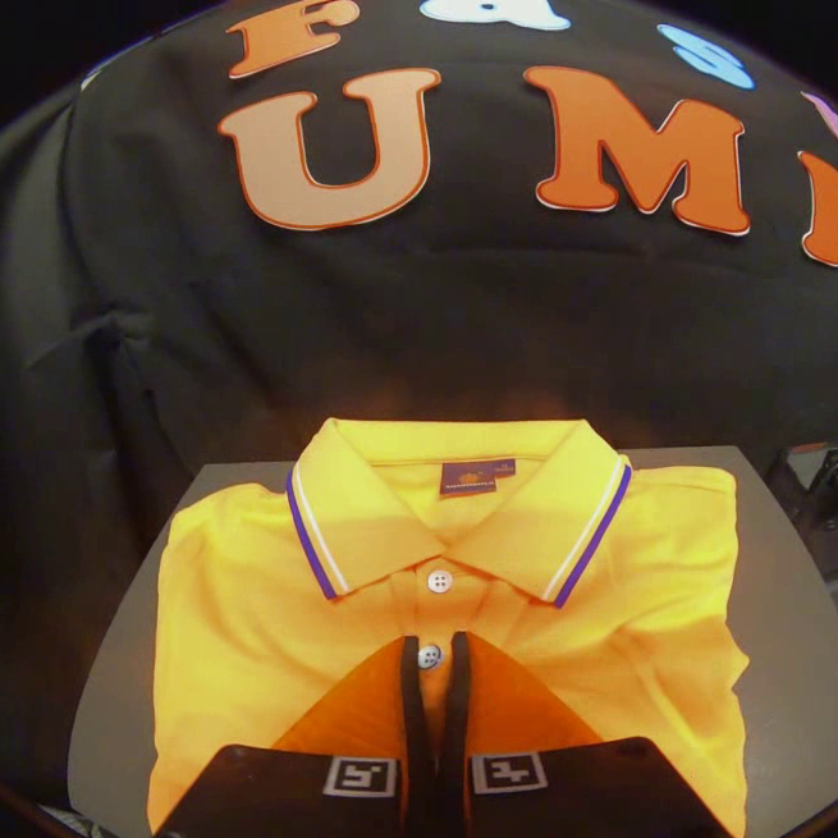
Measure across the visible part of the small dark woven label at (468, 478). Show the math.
Actual size ≈ 4.0 cm
Opposite edges: (441, 480), (514, 475)
Apparent size = sqrt((514 - 441)^2 + (480 - 475)^2) = 73 px
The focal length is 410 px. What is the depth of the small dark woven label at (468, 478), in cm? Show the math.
Distance from the camera = focal length * actual size / apparent size = 410 * 4.0 / 73 = 22.5 cm
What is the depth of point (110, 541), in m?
0.48
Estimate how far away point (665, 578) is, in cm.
15.7
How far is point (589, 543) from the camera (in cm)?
17.1
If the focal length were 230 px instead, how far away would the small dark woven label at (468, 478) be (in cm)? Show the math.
Distance from the camera = focal length * actual size / apparent size = 230 * 4.0 / 73 = 12.6 cm
